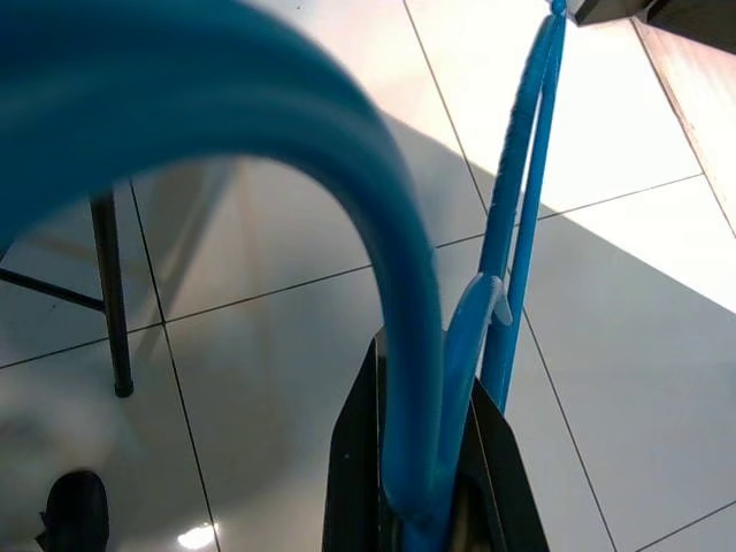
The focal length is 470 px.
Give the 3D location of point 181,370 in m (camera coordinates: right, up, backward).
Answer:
(-0.268, -0.146, -0.674)

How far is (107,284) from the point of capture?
557 millimetres

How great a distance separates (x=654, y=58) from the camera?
0.95 meters

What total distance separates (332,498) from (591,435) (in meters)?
0.83

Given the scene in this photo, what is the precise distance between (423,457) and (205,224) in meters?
0.73

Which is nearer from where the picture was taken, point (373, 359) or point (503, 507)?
point (503, 507)

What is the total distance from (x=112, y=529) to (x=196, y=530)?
10.6cm

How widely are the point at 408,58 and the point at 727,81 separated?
68.4 cm

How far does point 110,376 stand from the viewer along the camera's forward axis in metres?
0.66

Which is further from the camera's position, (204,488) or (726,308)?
(726,308)

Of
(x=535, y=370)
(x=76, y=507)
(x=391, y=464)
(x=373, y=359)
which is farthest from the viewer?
(x=535, y=370)

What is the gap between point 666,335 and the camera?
2.718 ft

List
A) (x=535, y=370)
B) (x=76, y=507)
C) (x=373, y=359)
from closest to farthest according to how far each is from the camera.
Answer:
(x=373, y=359) < (x=76, y=507) < (x=535, y=370)

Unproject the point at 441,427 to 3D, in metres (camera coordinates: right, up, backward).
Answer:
(0.011, -0.023, -0.069)

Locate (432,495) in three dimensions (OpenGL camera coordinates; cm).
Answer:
(0.9, -3.1, -6.4)

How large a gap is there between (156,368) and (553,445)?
62.8cm

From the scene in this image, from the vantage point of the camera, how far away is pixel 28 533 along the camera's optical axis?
596mm

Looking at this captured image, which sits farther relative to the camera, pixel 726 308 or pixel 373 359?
pixel 726 308

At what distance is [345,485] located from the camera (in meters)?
0.07

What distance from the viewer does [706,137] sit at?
3.060 feet

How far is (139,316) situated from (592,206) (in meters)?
0.80

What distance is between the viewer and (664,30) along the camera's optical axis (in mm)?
966

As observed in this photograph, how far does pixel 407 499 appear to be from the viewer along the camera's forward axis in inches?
2.50
